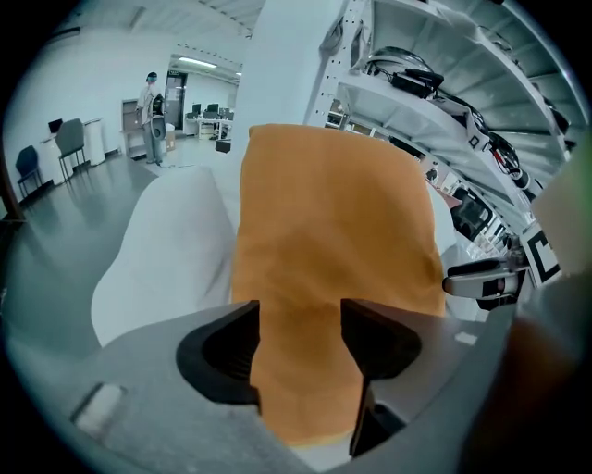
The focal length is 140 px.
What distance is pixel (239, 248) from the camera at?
Pixel (239, 248) sits about 15.4 centimetres away.
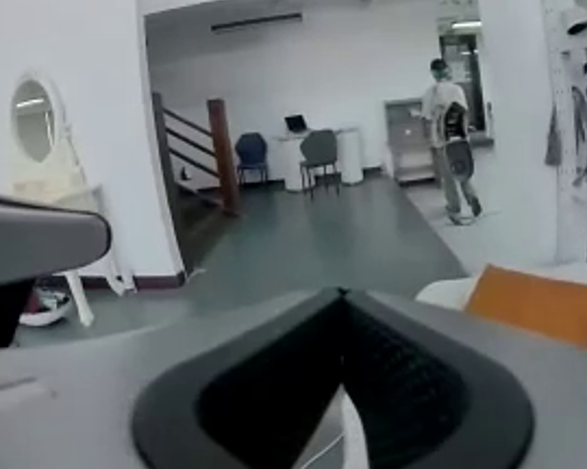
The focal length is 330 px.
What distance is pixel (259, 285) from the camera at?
Pixel (259, 285) sits about 218.4 centimetres away.
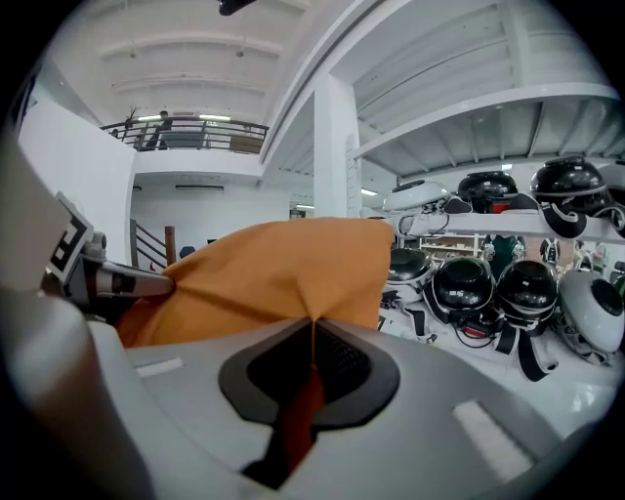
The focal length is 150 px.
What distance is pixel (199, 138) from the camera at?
Pixel (199, 138) sits about 211.0 centimetres away.
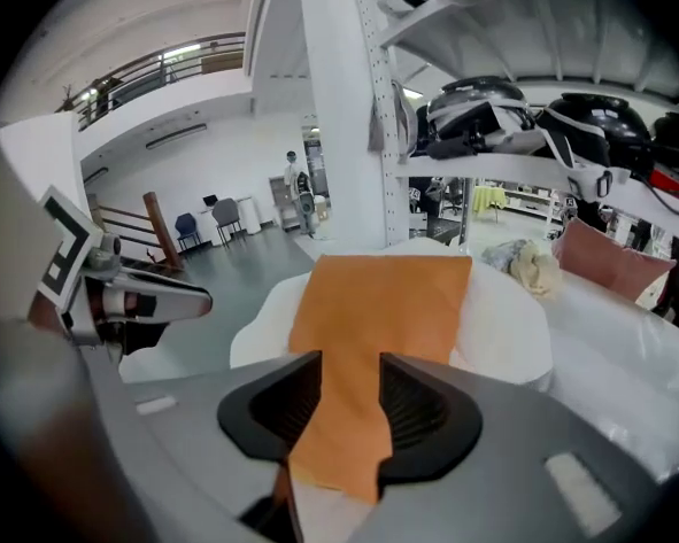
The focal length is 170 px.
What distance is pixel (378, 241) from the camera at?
Pixel (378, 241) sits about 63.2 centimetres away.
